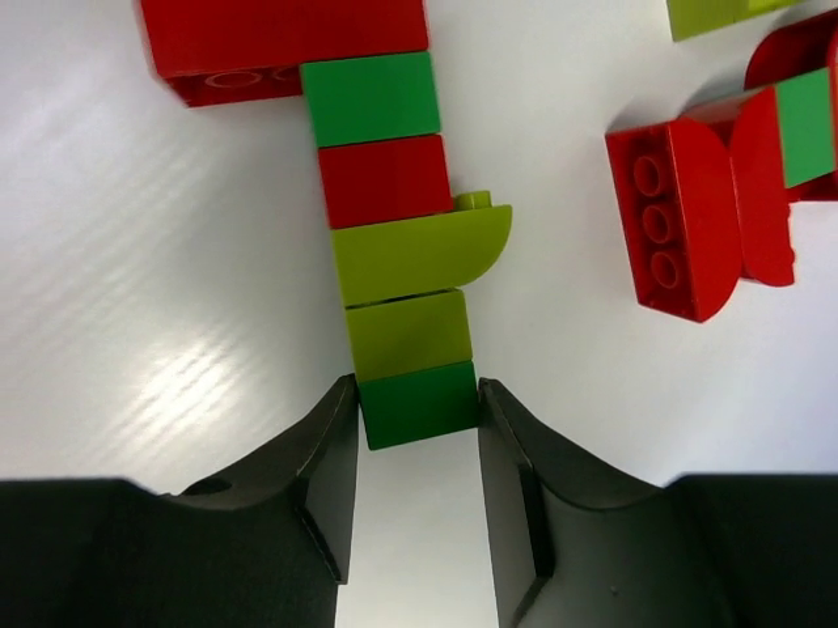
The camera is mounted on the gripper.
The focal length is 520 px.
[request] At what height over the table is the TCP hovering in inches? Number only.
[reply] 1
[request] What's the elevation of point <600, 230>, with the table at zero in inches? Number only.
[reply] 0
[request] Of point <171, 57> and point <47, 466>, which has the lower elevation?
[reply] point <47, 466>
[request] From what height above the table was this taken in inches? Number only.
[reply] 6
